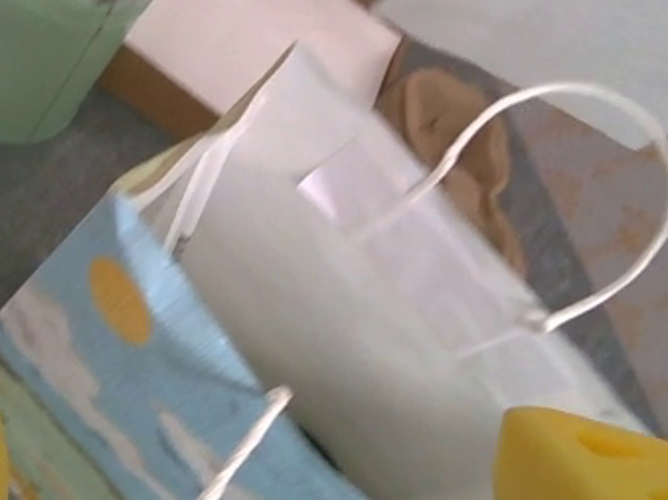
> Would shoving the pale green tumbler rightward bring it closer to the middle of the picture?
yes
> With x growing to the right, is centre_x minus the pale green tumbler's x greater than zero?
yes
